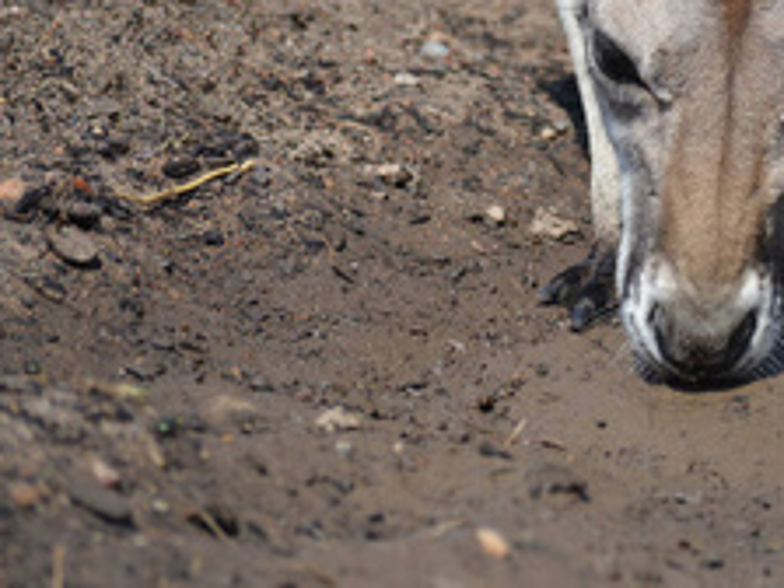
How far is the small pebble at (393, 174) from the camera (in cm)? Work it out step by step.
Edges: (370, 176), (418, 176)
True span: about 12.4 cm
Span in the image = 418 - 370 = 48 px
Focal length: about 3890 px
Distance = focal length * true span / span in the image = 3890 * 12.4 / 48 = 1004.9 cm
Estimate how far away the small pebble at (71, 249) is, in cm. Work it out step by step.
Edges: (48, 235), (100, 261)
True span: about 12.6 cm
Span in the image = sqrt((100 - 48)^2 + (261 - 235)^2) = 58 px
Distance = focal length * true span / span in the image = 3890 * 12.6 / 58 = 845.1 cm
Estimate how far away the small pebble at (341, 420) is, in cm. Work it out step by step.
Edges: (314, 421), (362, 417)
True span: about 9.8 cm
Span in the image = sqrt((362 - 314)^2 + (421 - 417)^2) = 48 px
Distance = focal length * true span / span in the image = 3890 * 9.8 / 48 = 794.2 cm
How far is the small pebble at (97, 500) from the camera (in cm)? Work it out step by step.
Edges: (69, 486), (134, 519)
True span: about 12.7 cm
Span in the image = sqrt((134 - 69)^2 + (519 - 486)^2) = 73 px
Distance = focal length * true span / span in the image = 3890 * 12.7 / 73 = 676.8 cm
